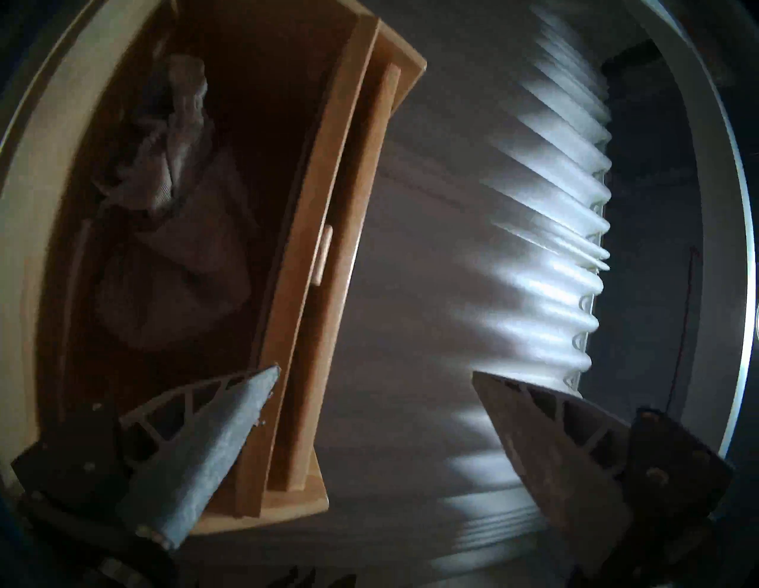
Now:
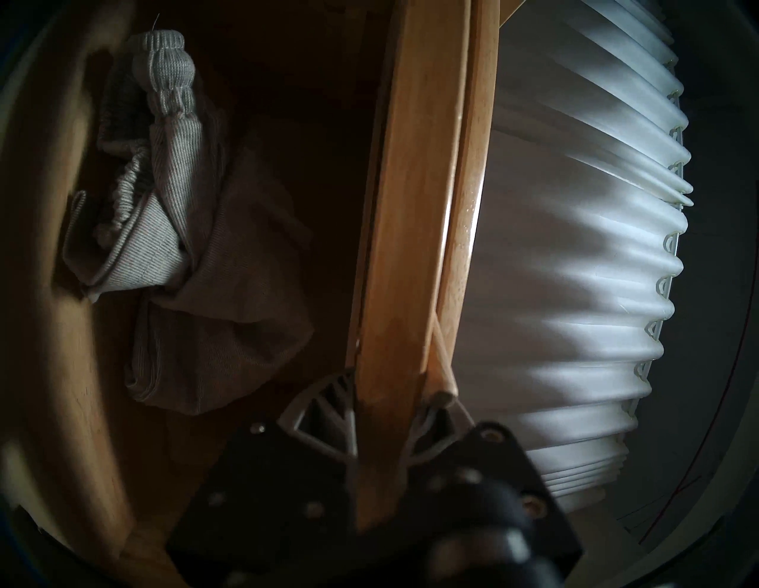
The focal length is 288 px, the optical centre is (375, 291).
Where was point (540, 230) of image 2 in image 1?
[463, 283]
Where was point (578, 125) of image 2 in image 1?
[501, 197]
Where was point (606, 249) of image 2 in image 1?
[523, 306]
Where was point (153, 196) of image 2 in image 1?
[163, 155]
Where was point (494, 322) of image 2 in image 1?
[422, 363]
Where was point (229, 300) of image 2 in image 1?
[191, 245]
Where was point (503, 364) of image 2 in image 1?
[429, 405]
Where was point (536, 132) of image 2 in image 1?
[463, 200]
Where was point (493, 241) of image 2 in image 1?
[422, 289]
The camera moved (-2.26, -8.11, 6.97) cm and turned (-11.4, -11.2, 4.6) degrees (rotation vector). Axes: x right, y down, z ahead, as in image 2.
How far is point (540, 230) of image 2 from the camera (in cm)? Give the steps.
In image 1: (463, 283)
Lens distortion: too large to triangulate
Depth ~ 104.9 cm
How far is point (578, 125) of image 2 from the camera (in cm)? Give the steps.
In image 1: (501, 197)
Lens distortion: too large to triangulate
Depth ~ 97.8 cm
